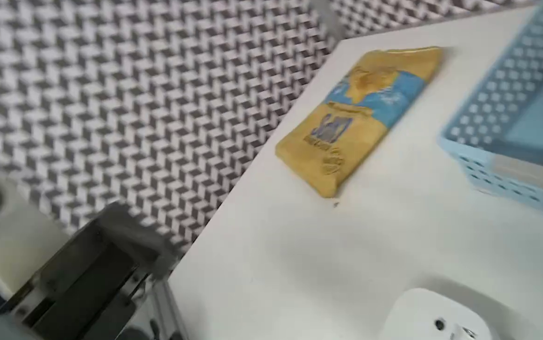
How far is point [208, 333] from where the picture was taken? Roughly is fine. 48 cm.
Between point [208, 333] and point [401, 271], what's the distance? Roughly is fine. 31 cm.
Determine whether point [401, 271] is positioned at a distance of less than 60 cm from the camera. Yes.
